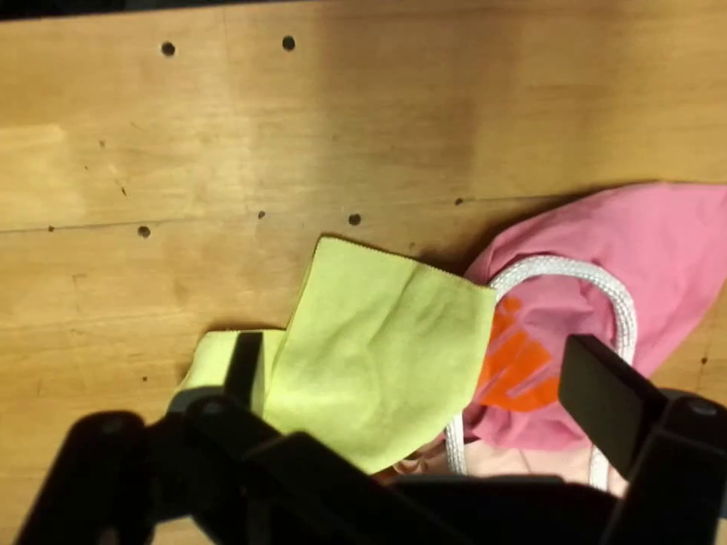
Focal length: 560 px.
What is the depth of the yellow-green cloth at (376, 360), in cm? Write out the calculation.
Physical size ~ 15.1 cm
Endpoints: (287, 328), (472, 395)
Size in pixels = sqrt((472 - 287)**2 + (395 - 328)**2) = 197 px
Depth = focal length * physical size / size in pixels = 560 * 15.1 / 197 = 42.9 cm
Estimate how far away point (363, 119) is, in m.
0.387
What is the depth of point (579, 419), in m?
0.150
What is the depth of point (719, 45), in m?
0.367
